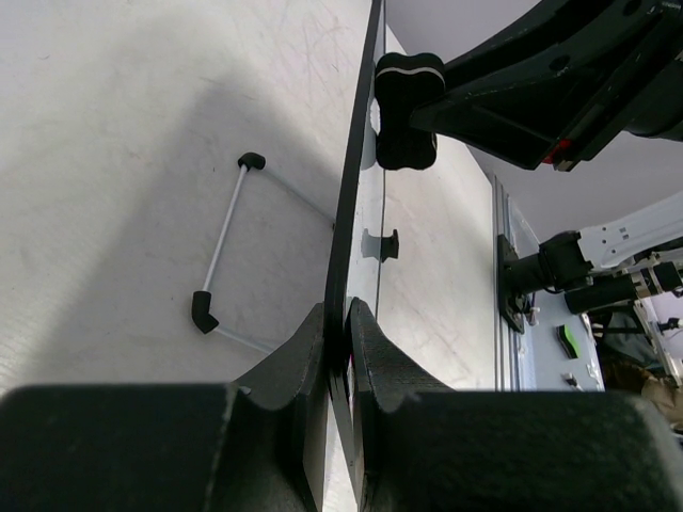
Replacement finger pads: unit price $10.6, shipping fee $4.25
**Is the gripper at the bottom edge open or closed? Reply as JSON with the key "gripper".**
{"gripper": "closed"}

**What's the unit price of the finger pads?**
The unit price of the finger pads is $10.6.

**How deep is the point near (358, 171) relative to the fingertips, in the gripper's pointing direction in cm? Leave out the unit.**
4.3

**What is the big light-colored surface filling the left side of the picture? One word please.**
Table

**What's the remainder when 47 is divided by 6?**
The remainder is 5, since 6 times 7 is 42.

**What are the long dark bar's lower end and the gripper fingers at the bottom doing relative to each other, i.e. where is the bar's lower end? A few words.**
between the gripper fingers

